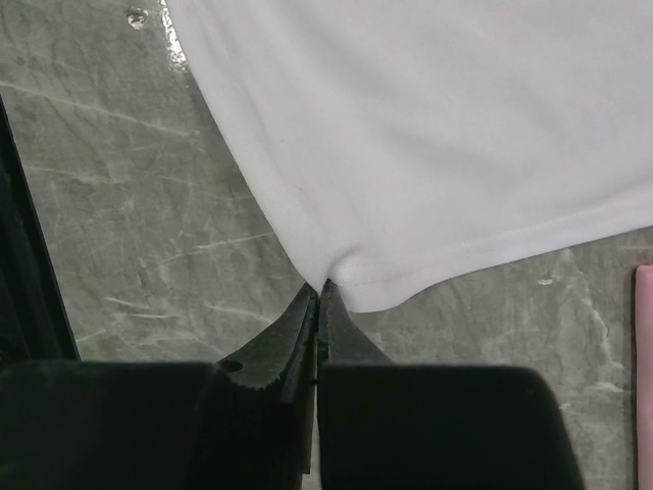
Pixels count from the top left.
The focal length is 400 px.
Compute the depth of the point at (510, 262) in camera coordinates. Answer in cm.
Roughly 23.6 cm from the viewpoint.
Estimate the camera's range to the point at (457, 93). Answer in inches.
8.2 in.
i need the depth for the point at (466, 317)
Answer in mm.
Depth: 242 mm.
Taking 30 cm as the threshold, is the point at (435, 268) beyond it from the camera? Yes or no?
no
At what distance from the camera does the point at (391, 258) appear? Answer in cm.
Roughly 22.2 cm from the viewpoint.
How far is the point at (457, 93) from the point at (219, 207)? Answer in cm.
Around 13.9 cm.
